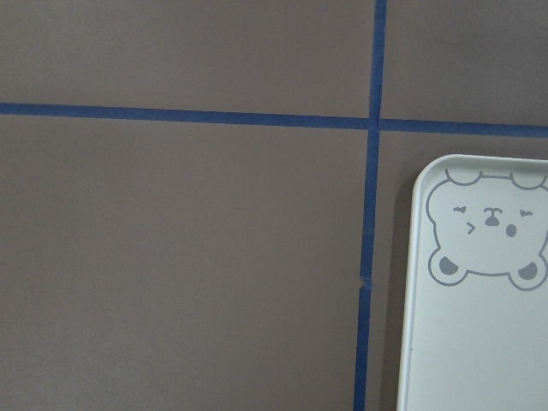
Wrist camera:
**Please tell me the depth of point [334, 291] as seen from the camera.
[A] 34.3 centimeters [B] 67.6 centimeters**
[A] 34.3 centimeters

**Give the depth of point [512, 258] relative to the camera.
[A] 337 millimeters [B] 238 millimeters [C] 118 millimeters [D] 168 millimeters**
[A] 337 millimeters

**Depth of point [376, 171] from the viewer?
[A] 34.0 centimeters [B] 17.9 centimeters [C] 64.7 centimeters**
[A] 34.0 centimeters

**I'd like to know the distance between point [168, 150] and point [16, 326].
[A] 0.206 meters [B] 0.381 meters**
[A] 0.206 meters

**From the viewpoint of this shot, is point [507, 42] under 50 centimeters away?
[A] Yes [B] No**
[A] Yes

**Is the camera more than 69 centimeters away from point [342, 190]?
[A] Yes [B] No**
[B] No

